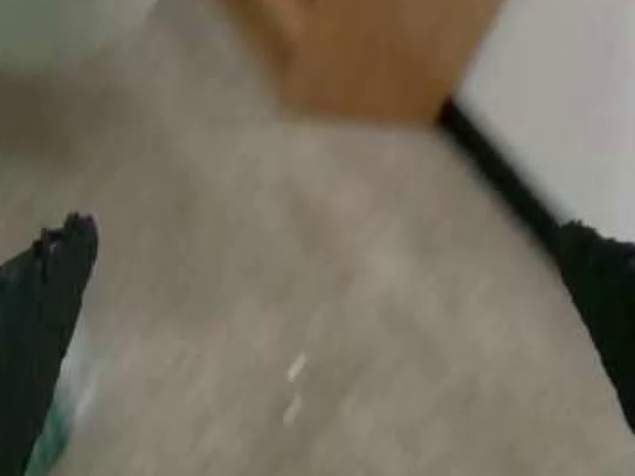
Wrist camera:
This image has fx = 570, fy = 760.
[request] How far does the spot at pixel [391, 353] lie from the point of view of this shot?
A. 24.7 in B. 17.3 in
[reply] B. 17.3 in
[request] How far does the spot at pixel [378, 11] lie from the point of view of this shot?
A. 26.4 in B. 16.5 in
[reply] A. 26.4 in
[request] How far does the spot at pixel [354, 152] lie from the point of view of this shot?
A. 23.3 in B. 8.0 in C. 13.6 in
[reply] A. 23.3 in
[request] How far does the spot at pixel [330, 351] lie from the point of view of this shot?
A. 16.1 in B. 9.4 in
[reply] A. 16.1 in
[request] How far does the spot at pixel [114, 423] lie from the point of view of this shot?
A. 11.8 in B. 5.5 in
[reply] A. 11.8 in
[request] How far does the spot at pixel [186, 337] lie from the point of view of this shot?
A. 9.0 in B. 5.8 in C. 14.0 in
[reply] C. 14.0 in
